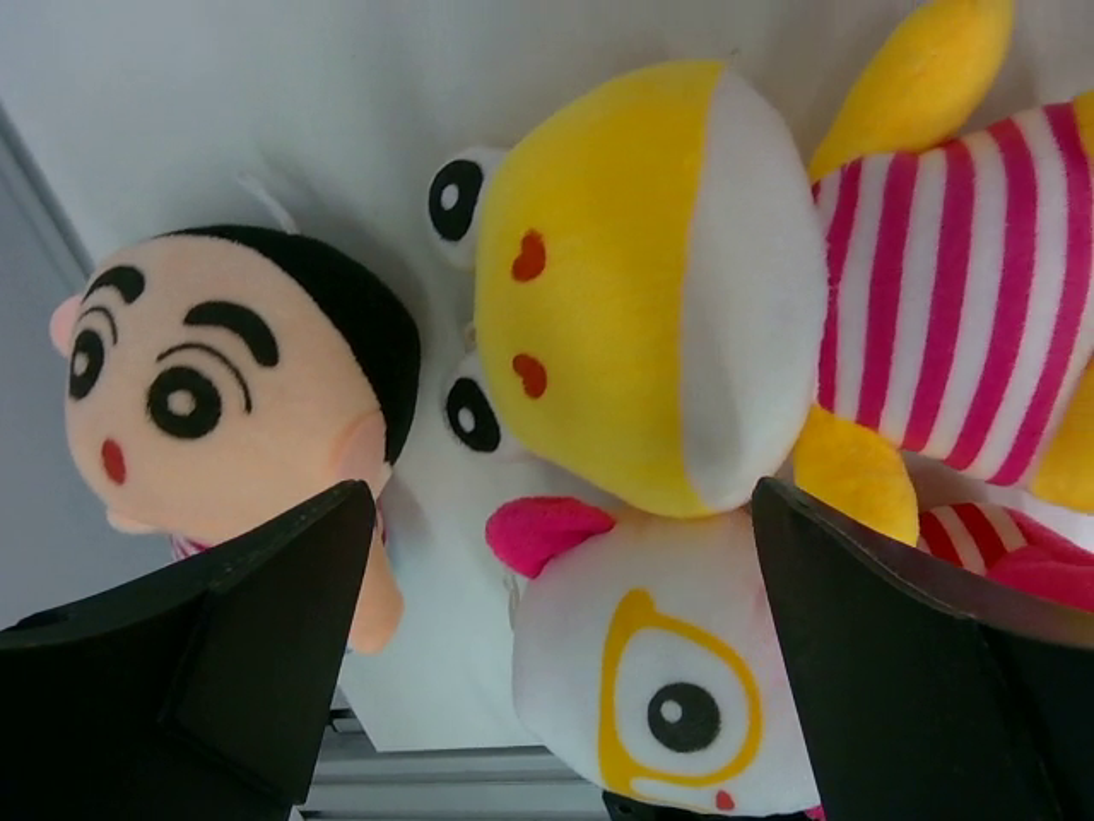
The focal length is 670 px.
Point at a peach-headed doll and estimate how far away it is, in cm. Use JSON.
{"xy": [224, 402], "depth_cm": 18.1}
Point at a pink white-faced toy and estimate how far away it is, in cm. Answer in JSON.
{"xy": [667, 693], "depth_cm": 18.2}
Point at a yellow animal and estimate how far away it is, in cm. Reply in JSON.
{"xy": [633, 291], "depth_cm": 14.2}
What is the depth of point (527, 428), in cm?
17.0
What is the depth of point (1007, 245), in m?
0.137
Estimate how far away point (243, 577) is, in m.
0.091
